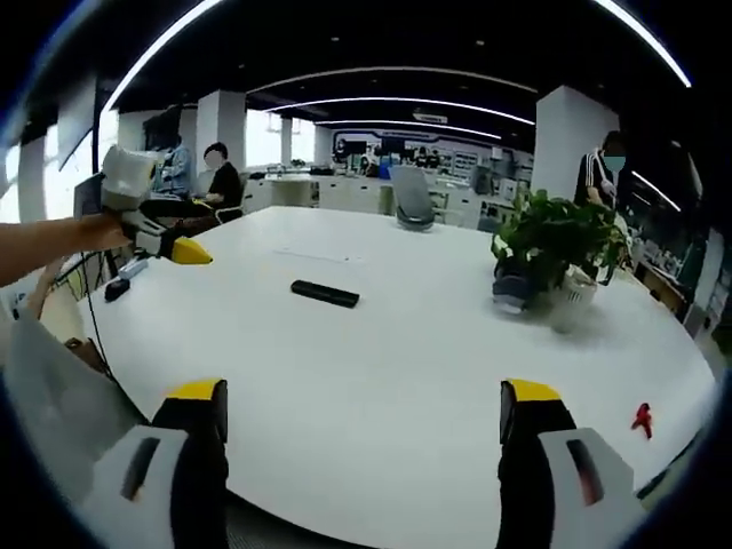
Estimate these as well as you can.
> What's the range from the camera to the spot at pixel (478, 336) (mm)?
405 millimeters
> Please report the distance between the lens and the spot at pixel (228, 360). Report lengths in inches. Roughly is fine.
12 inches
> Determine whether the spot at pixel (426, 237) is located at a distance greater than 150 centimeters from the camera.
no
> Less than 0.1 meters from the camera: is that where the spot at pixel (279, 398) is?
no
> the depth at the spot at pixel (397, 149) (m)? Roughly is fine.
4.76 meters
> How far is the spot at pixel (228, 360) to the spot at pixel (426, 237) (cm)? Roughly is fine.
79 centimeters
